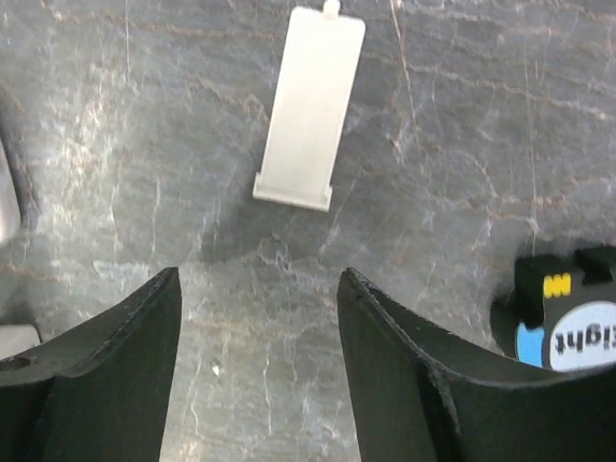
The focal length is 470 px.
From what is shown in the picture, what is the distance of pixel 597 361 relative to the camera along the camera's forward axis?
170 mm

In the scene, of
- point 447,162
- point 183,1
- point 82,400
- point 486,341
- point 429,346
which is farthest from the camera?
point 486,341

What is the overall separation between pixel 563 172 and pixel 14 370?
0.17 meters

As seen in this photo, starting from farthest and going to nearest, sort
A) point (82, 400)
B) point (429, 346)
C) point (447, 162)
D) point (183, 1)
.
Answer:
point (447, 162), point (183, 1), point (429, 346), point (82, 400)

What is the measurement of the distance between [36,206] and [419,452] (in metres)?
0.14

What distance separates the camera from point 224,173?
158 millimetres

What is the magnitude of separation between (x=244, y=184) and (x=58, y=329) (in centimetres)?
9.1

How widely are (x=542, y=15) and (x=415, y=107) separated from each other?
48mm

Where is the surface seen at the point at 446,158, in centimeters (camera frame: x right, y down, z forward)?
(4.7, -2.5, 16.4)

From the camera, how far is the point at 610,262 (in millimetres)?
164

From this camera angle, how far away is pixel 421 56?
0.501 ft

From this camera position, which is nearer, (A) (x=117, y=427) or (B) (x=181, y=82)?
(A) (x=117, y=427)

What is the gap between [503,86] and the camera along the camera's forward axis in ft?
0.52

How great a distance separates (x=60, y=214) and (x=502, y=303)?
16.5 centimetres

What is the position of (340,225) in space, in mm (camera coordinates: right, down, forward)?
(11, -2, 167)

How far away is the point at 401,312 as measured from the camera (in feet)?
0.35

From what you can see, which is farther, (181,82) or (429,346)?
(181,82)

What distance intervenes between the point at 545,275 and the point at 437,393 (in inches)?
4.42

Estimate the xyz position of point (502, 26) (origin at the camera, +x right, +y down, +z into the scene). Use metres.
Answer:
(0.062, -0.065, 0.153)

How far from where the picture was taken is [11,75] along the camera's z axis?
14.2 centimetres

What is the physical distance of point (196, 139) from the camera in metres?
0.15

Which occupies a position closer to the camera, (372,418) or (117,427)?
(117,427)

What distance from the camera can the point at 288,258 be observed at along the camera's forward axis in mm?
169
